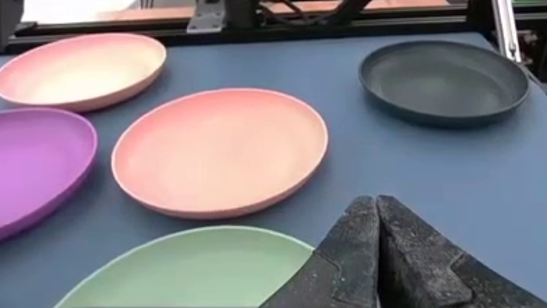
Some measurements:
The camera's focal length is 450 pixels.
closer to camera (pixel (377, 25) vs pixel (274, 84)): pixel (274, 84)
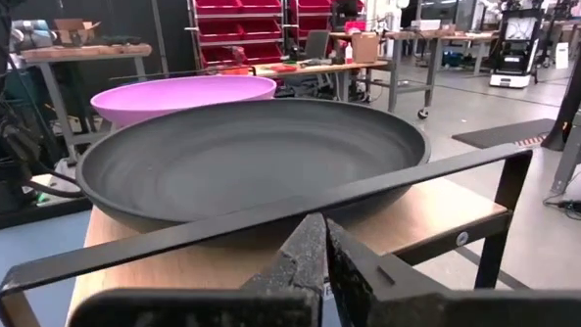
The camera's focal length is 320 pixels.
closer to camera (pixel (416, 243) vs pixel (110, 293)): pixel (110, 293)
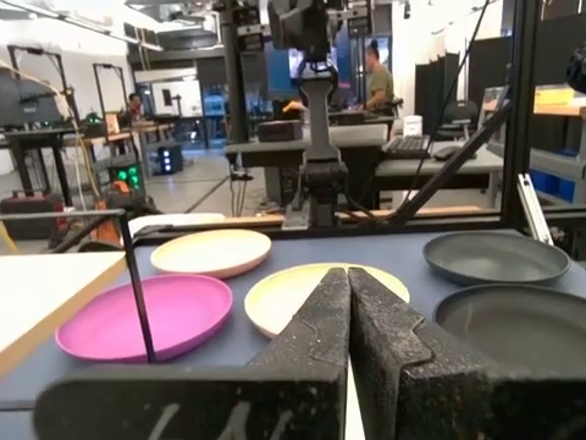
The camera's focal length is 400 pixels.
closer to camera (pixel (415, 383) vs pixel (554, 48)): pixel (415, 383)
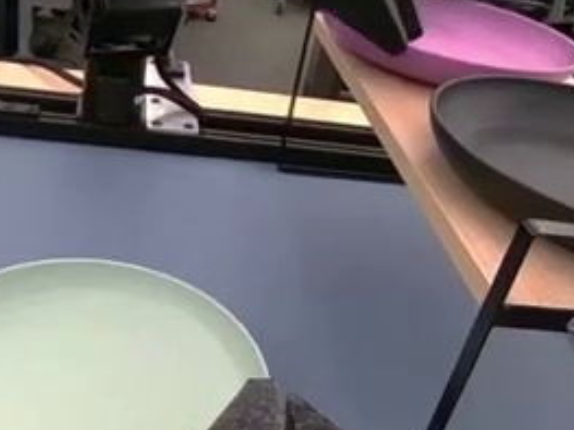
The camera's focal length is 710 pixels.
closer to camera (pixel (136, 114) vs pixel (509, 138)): pixel (509, 138)
